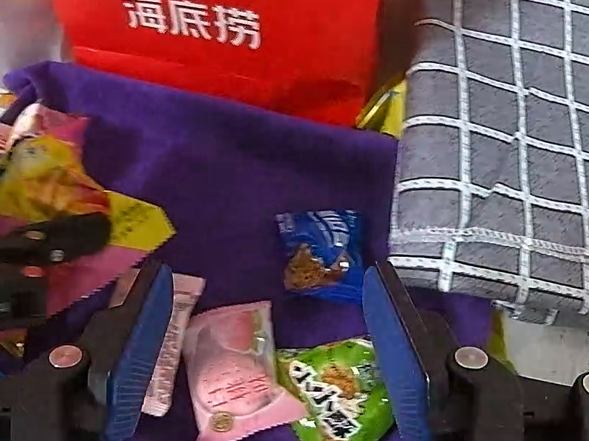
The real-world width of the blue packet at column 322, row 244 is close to four centimetres.
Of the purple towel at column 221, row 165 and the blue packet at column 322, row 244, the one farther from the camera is the purple towel.
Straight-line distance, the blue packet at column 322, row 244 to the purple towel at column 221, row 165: nine centimetres.
